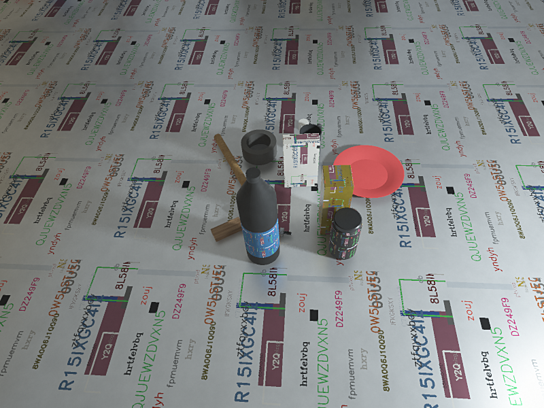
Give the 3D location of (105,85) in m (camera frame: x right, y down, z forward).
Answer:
(-0.642, -0.458, 1.498)

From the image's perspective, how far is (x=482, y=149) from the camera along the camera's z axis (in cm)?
120.3

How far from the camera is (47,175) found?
1230 millimetres

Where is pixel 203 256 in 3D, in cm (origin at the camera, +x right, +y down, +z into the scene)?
(-18.1, 13.9, 102.6)

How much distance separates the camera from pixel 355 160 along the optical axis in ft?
3.927

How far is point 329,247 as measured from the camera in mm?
1000

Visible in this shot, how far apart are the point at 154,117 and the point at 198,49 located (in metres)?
0.426

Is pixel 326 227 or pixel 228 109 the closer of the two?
pixel 326 227

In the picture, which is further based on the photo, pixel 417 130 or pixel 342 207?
pixel 417 130

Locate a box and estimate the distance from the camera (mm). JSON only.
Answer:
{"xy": [300, 159], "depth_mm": 1056}

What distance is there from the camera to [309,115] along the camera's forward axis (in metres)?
1.336

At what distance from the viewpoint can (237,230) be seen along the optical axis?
1059 millimetres

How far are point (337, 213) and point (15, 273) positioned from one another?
0.855 meters

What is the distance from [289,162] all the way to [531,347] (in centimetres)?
70.9

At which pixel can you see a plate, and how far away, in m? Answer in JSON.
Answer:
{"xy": [372, 171], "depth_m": 1.169}

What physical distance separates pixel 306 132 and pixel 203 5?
104.4 centimetres

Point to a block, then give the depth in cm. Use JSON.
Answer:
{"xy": [226, 229], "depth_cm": 105.0}

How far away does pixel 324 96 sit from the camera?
139.3 cm

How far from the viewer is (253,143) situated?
1.254m

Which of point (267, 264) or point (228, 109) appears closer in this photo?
point (267, 264)
